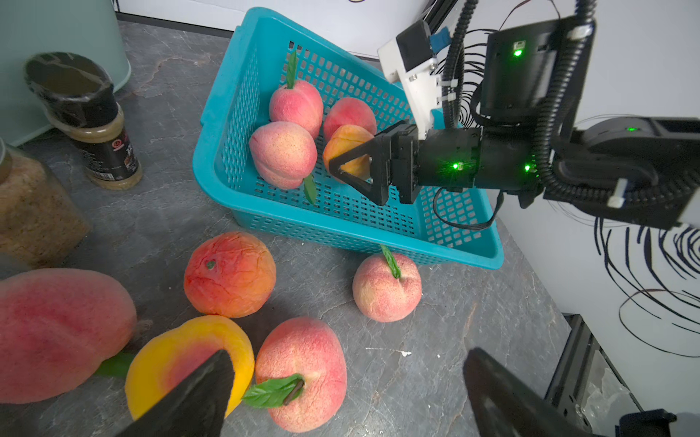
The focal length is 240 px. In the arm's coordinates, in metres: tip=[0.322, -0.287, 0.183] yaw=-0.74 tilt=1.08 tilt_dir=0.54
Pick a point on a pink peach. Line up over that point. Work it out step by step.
Pink peach: at (303, 370)
Where the gripper would land: (273, 368)
Offset right in the image ~ 0.021 m
Offset up in the image ~ -0.001 m
Image right, in the arm's axes = (cos(yaw), sin(yaw)) = (cos(-0.74), sin(-0.74)) = (0.738, -0.674)
Image up, in the arm's axes = (-sin(yaw), cos(yaw)) = (0.674, 0.738)
Move = offset right * image right + offset up * image up = 0.021 * (0.738, -0.674) + (-0.001) * (0.674, 0.738) = (0.015, -0.015) m
Target = tip + move = (0.322, -0.287) + (0.015, -0.015) = (0.337, -0.302) m
Length of the move = sqrt(0.015**2 + (-0.015)**2) = 0.021 m
Lined up already (within 0.02 m)? 0.021 >= 0.02, so no
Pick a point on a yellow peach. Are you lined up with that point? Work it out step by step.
Yellow peach: at (190, 351)
Where the gripper would land: (273, 368)
Offset right in the image ~ -0.058 m
Offset up in the image ~ 0.008 m
Image right, in the arm's axes = (cos(yaw), sin(yaw)) = (cos(-0.74), sin(-0.74)) = (0.738, -0.674)
Image up, in the arm's axes = (-sin(yaw), cos(yaw)) = (0.674, 0.738)
Move = offset right * image right + offset up * image up = -0.058 * (0.738, -0.674) + 0.008 * (0.674, 0.738) = (-0.037, 0.045) m
Target = tip + move = (0.322, -0.287) + (-0.037, 0.045) = (0.285, -0.242) m
Length of the move = sqrt((-0.037)**2 + 0.045**2) = 0.058 m
Lined up (within 0.02 m)? 0.058 >= 0.02, so no
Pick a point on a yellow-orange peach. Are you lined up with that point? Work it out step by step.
Yellow-orange peach: at (347, 145)
Where the gripper would land: (273, 368)
Offset right in the image ~ 0.046 m
Offset up in the image ~ 0.211 m
Image right, in the arm's axes = (cos(yaw), sin(yaw)) = (cos(-0.74), sin(-0.74)) = (0.738, -0.674)
Image up, in the arm's axes = (-sin(yaw), cos(yaw)) = (0.674, 0.738)
Move = offset right * image right + offset up * image up = 0.046 * (0.738, -0.674) + 0.211 * (0.674, 0.738) = (0.176, 0.125) m
Target = tip + move = (0.322, -0.287) + (0.176, 0.125) = (0.498, -0.162) m
Length of the move = sqrt(0.176**2 + 0.125**2) = 0.216 m
Lined up (within 0.02 m)? 0.216 >= 0.02, so no
